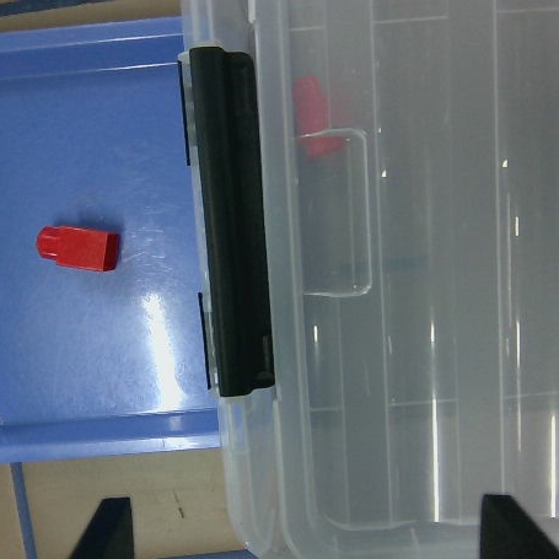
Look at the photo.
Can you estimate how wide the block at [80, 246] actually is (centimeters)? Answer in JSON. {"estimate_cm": 3.2}
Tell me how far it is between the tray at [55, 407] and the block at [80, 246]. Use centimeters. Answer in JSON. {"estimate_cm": 14.2}
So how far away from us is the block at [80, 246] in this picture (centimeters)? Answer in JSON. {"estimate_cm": 43.4}
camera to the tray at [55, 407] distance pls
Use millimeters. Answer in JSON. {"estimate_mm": 477}
